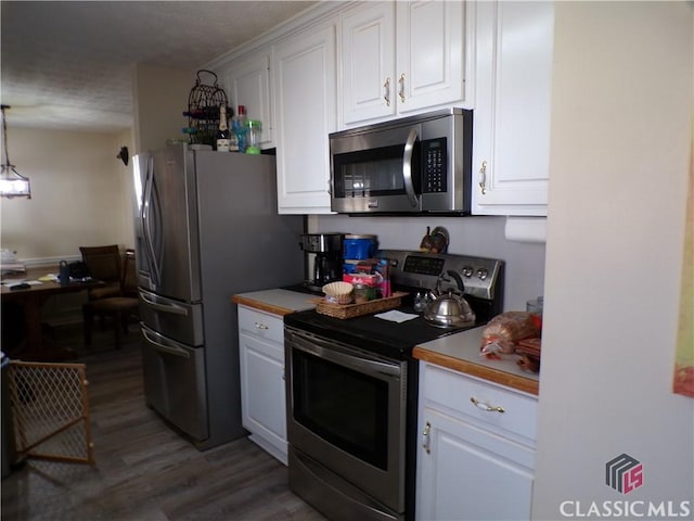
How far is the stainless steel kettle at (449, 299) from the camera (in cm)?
179.8
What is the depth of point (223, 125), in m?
2.697
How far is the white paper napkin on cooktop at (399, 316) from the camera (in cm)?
193.1
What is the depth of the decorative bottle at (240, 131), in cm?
273.0
